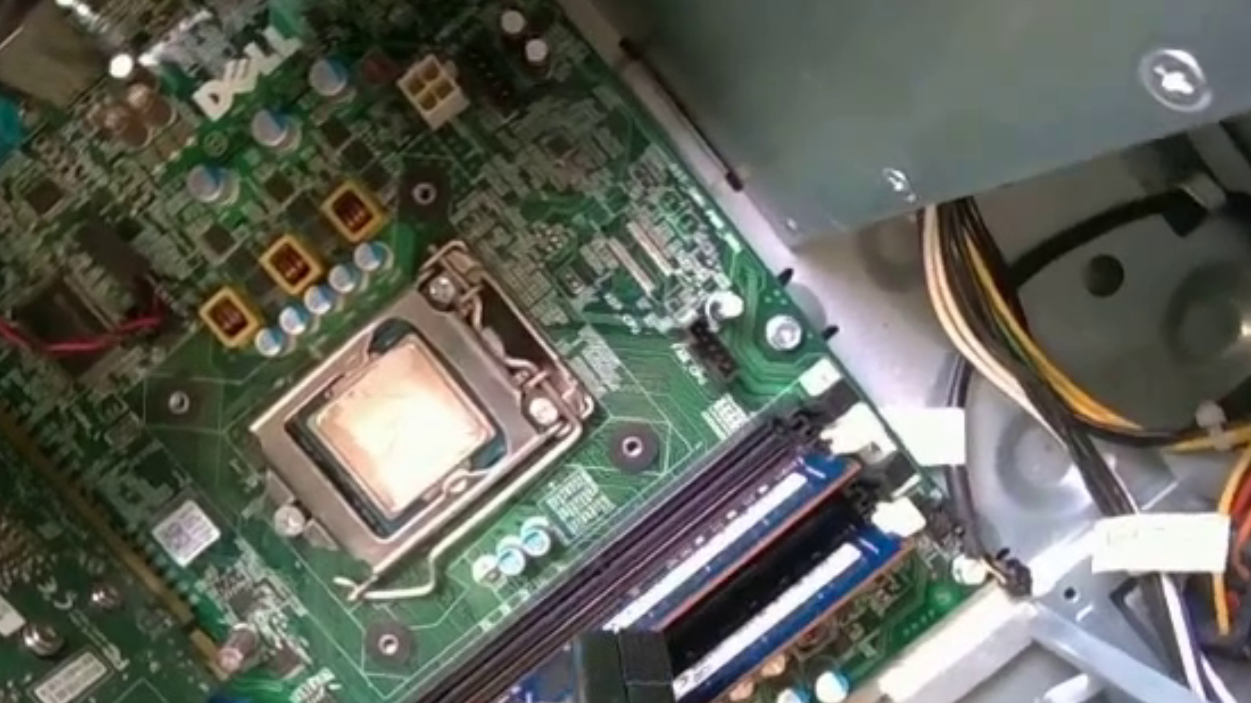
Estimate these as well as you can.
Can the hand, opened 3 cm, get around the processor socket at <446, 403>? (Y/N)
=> N
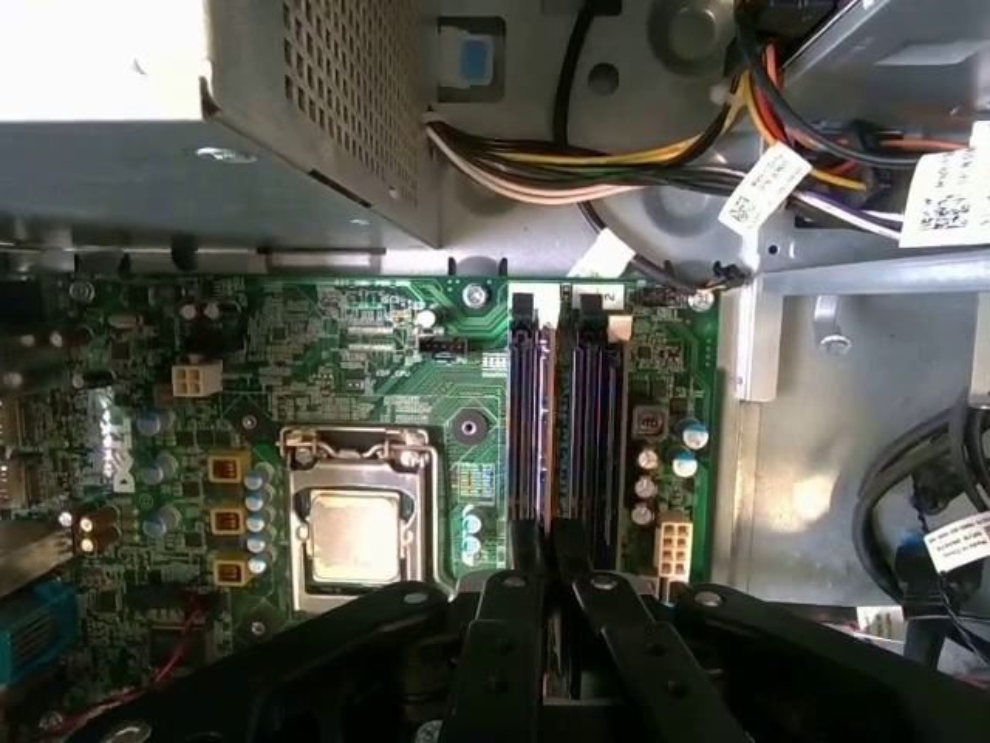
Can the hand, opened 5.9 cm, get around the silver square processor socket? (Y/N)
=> Y
